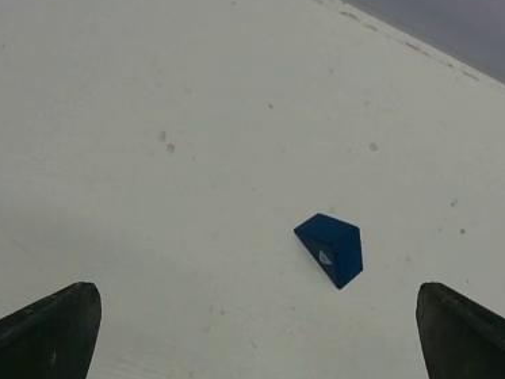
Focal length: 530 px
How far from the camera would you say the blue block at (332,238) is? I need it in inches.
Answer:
It's about 15.1 inches away.
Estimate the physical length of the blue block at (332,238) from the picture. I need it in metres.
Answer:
Maybe 0.056 metres.
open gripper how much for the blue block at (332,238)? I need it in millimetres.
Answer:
It's about 39 millimetres across.
